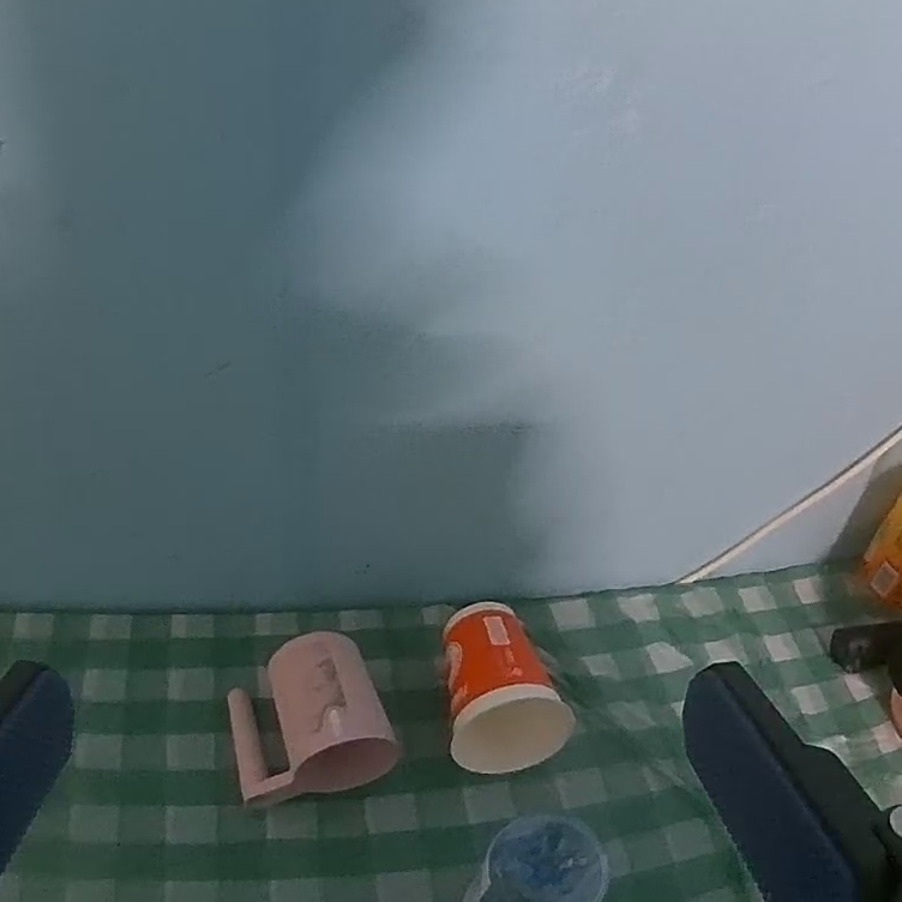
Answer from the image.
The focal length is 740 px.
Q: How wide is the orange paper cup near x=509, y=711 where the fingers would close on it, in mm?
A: Probably around 72 millimetres.
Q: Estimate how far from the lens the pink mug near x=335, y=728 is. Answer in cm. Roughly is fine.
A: 45 centimetres from the camera.
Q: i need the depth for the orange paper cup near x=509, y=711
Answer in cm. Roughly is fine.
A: That's 46 centimetres.
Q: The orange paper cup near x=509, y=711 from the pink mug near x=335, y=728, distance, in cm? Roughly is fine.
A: Around 12 centimetres, point to point.
